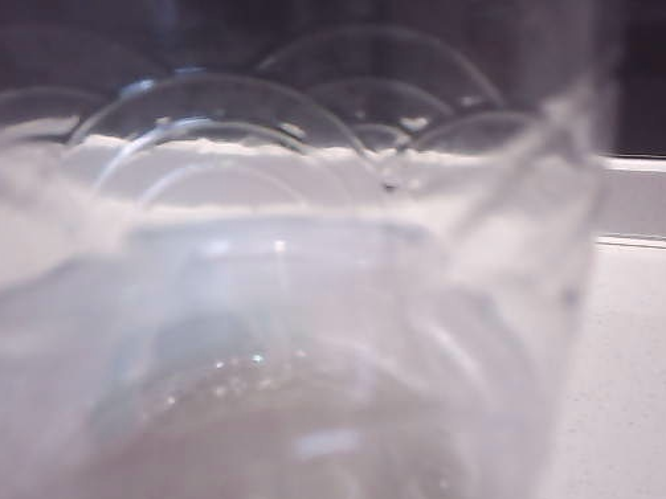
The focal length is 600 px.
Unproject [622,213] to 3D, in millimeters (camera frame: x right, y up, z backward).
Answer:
(202, 25, -419)

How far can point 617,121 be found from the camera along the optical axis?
16.80 inches

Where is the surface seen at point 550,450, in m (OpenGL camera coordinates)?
(0.084, -0.078, -0.233)

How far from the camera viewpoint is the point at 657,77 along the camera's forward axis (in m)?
0.41

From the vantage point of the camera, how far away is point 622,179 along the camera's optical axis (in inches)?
16.22

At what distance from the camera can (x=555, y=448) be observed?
0.23 m

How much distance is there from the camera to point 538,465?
22.6 centimetres

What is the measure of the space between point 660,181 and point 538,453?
257 mm

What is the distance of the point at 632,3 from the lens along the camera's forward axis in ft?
1.31

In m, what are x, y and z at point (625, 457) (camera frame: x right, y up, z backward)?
(0.112, -0.079, -0.229)

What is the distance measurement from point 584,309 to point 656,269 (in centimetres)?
8.3

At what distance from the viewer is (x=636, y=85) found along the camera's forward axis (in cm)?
41.5

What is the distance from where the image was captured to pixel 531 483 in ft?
0.71

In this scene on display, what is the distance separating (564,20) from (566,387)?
1.434ft

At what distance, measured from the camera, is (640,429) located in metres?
0.24
